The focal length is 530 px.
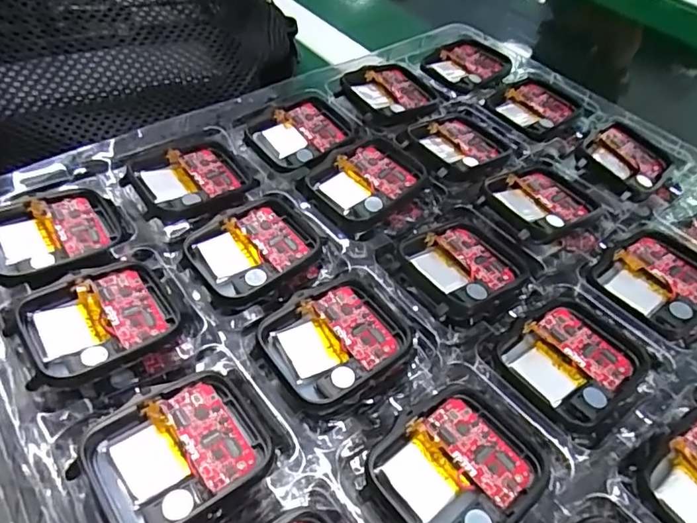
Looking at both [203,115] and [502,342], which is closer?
[502,342]

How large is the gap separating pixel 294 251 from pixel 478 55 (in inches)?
6.97

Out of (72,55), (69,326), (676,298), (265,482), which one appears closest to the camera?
(265,482)

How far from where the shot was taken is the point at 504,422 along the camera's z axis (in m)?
0.154

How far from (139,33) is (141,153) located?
0.339 ft

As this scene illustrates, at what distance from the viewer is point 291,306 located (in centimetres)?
17.7

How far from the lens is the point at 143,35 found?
0.285 metres

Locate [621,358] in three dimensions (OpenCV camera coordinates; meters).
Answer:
(0.089, 0.032, 0.173)

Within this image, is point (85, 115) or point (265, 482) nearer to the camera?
point (265, 482)

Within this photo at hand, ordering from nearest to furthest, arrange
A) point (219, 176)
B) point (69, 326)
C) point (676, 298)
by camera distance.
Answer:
point (69, 326)
point (676, 298)
point (219, 176)

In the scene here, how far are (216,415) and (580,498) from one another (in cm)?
10.0

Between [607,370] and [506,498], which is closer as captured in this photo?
[506,498]

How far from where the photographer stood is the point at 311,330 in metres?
0.174

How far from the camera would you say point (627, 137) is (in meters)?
0.252

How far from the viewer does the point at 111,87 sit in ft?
0.937

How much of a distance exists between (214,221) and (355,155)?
0.222 feet

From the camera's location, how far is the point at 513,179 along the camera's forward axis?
0.226 m

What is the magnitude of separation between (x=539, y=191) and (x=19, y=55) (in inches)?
10.22

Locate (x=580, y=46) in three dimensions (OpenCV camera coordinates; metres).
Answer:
(0.402, -0.374, 0.921)

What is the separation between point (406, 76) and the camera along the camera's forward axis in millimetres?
275

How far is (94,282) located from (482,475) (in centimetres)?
13.5

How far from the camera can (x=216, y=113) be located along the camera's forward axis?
243 mm

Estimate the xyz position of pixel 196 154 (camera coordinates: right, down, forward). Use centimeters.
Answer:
(-6.5, -4.6, 22.8)
